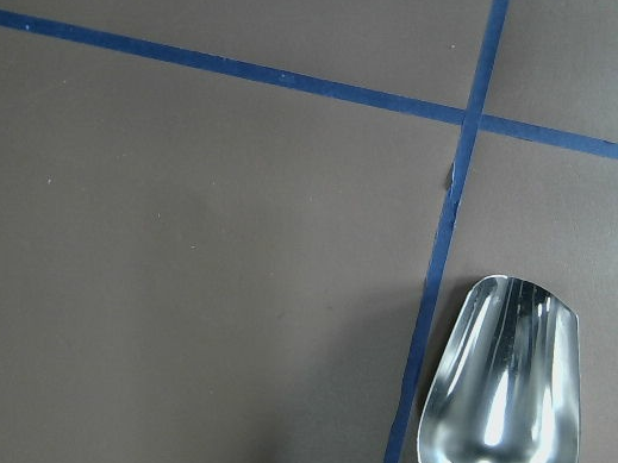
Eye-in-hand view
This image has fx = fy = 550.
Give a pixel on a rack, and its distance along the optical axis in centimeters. I can't tell, because I don't see any rack.
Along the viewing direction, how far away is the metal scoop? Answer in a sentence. It's about 33.8 centimeters away.
